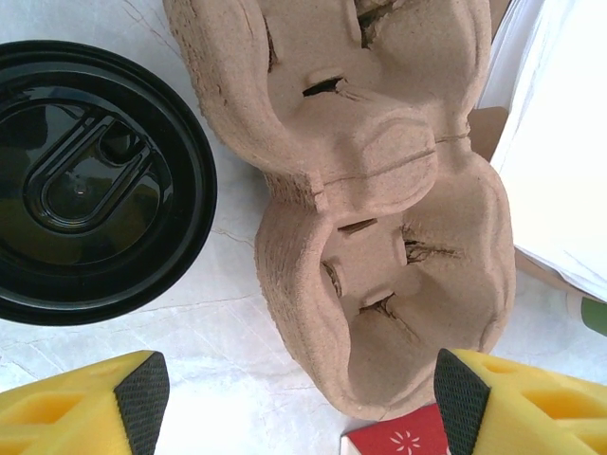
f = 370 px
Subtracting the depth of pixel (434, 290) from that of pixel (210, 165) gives -5 centimetres.
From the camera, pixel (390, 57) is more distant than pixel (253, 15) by 5 centimetres.
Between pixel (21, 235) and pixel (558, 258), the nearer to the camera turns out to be pixel (21, 235).
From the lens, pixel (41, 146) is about 13 centimetres away.
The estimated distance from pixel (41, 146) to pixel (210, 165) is 6 centimetres.
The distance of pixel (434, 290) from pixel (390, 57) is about 12 centimetres.
